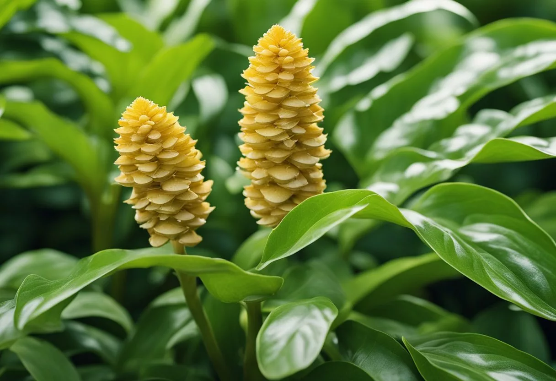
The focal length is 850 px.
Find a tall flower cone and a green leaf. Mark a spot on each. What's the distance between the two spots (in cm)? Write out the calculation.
Tall flower cone: at (280, 128), depth ≈ 75.6 cm
Green leaf: at (120, 260), depth ≈ 71.7 cm
Gap across the image ≈ 17.7 cm
Depth gap = 75.6 - 71.7 = 3.9 cm
Distance = sqrt(gap across the image^2 + depth gap^2) = sqrt(17.7^2 + 3.9^2) = 18.1 cm
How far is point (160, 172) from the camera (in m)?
0.73
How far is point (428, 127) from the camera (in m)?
1.01
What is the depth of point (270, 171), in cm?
77.1
